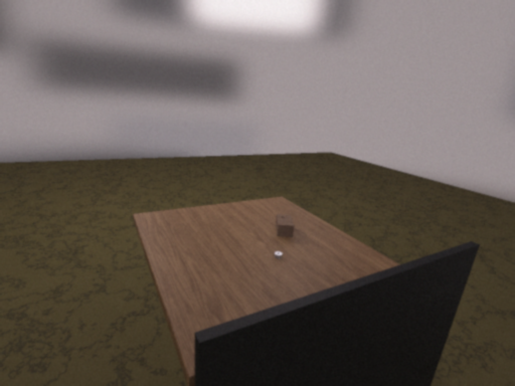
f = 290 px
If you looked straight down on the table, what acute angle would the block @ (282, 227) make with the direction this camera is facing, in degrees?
1

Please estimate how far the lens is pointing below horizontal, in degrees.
18

